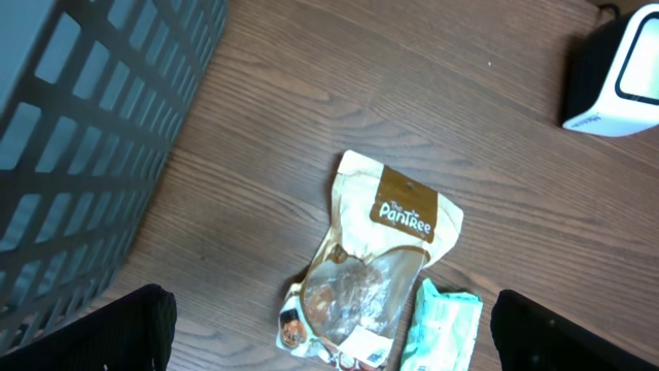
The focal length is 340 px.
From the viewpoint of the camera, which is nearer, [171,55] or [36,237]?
[36,237]

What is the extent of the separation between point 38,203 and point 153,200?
197 millimetres

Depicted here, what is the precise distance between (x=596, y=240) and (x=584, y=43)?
0.796ft

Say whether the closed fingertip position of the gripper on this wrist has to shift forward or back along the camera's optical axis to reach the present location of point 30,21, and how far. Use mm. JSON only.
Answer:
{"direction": "forward", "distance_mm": 20}

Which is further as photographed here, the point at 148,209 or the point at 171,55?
the point at 148,209

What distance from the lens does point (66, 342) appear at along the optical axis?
0.06 metres

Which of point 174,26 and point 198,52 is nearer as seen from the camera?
point 174,26

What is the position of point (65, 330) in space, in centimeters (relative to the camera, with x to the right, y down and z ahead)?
(-5.3, 2.9, 6.6)

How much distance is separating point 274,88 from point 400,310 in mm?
271

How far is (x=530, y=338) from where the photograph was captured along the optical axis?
0.08 meters

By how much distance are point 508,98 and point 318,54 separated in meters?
0.24

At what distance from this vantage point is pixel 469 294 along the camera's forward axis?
37.0 cm

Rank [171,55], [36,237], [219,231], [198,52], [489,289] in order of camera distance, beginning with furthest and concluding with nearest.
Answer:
[489,289]
[219,231]
[198,52]
[171,55]
[36,237]

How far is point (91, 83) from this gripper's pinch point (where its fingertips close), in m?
0.16

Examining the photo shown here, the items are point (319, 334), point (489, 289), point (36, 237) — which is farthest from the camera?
point (489, 289)

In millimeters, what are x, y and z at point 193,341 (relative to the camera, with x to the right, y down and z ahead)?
(-146, 163, 349)

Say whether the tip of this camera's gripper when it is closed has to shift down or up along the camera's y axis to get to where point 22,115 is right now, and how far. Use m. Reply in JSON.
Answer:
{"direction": "up", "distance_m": 0.060}

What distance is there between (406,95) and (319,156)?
0.12 meters

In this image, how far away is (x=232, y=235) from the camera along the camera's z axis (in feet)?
1.17

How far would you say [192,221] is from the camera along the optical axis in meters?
0.35

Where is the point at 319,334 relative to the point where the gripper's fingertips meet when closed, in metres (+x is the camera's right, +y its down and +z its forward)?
(-0.011, 0.112, 0.233)

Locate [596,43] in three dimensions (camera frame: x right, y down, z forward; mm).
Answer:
(304, -164, 379)

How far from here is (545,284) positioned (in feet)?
1.32

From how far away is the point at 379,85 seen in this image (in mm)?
385

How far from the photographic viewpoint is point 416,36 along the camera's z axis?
0.39 meters

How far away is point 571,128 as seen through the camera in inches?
16.12

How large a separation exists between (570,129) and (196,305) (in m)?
0.49
